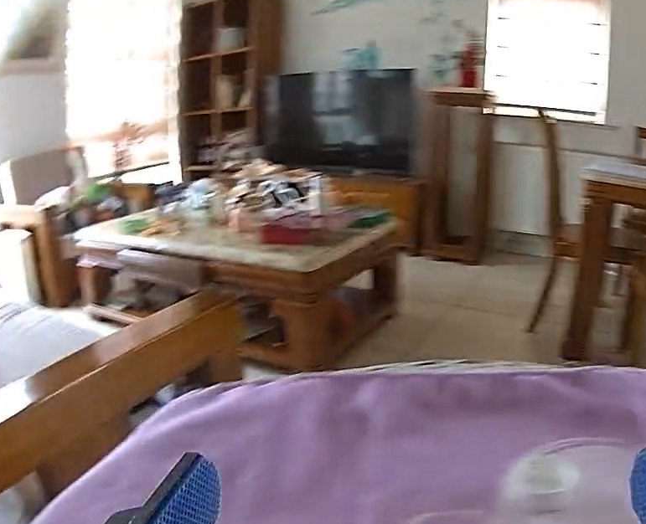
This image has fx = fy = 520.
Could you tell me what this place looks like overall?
This is a bright living room with wooden furniture, a television and a coffee table piled with assorted items. Sunlight comes through the windows, and part of a dining table and chair can be seen on the right. In the foreground, the gripper's blue pads are over a surface covered with purple cloth.
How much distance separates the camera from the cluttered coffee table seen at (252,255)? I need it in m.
1.83 m.
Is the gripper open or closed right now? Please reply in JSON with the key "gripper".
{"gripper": "open"}
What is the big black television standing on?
The television is standing on a wooden cabinet.
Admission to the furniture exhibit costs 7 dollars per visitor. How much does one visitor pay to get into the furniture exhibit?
One visitor pays 7 dollars to get in.
